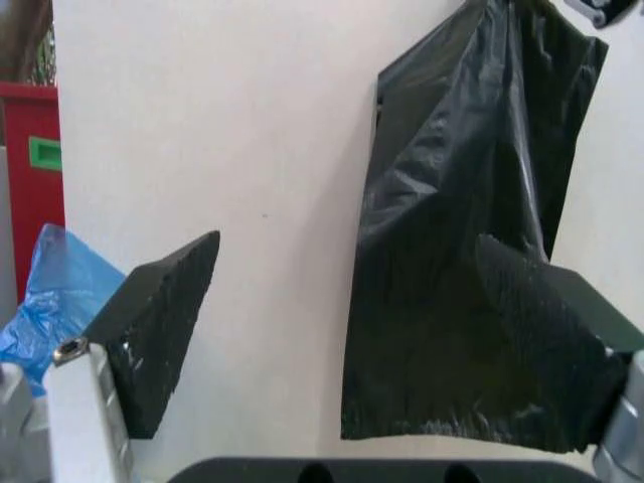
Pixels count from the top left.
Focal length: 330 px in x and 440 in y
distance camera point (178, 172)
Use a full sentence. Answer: The estimated depth of point (178, 172) from the camera is 0.457 m.
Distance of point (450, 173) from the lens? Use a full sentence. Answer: The distance between the camera and point (450, 173) comes out to 0.367 m.
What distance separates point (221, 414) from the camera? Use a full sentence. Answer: Point (221, 414) lies at roughly 0.544 m from the camera.
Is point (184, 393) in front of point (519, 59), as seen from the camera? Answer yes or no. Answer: no
